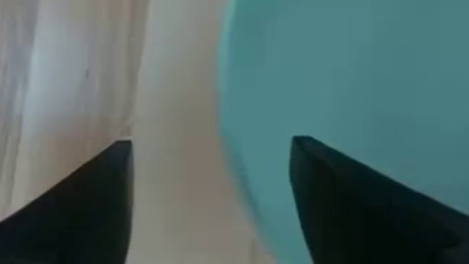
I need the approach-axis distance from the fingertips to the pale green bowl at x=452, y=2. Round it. I'd say 7cm.
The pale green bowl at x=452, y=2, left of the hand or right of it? Should be right.
